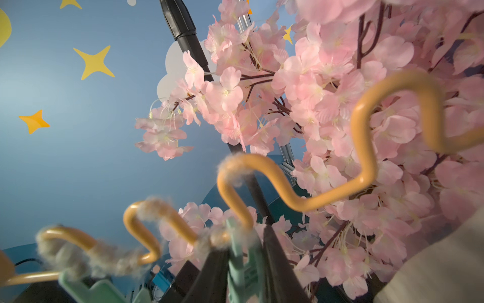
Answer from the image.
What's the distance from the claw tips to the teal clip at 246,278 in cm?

2 cm

